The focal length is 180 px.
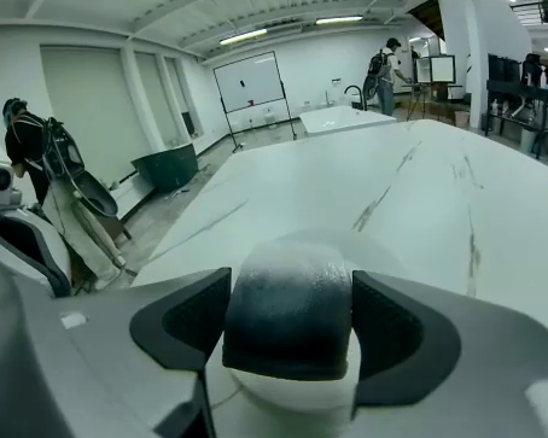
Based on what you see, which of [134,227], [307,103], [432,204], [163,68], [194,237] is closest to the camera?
[432,204]

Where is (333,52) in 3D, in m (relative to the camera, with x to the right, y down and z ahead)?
(1.659, -4.776, 3.764)

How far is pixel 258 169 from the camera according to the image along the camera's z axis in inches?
16.41

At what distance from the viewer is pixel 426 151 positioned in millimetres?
291

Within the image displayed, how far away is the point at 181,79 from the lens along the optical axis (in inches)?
144.01

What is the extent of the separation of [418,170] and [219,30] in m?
5.200

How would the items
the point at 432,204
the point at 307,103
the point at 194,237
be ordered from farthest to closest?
the point at 307,103 > the point at 194,237 > the point at 432,204

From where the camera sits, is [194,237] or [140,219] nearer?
[194,237]

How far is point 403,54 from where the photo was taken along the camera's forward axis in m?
3.490

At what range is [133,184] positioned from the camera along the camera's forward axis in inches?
99.31

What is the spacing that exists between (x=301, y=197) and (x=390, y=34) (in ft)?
23.014

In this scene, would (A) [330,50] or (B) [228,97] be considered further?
(A) [330,50]

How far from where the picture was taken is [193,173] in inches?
123.29

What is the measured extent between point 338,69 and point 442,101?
3121 mm

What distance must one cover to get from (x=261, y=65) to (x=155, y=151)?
258.5 cm

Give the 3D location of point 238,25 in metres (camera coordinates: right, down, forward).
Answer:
(-0.954, -4.257, 2.734)

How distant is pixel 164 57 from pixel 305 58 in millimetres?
3823

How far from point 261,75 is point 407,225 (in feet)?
12.330

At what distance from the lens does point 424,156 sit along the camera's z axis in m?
0.280

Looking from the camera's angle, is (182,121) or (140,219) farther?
(182,121)

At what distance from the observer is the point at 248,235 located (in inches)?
9.53

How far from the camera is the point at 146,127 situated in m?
2.761

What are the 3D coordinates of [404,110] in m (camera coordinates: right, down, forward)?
(3.373, -2.704, 3.462)
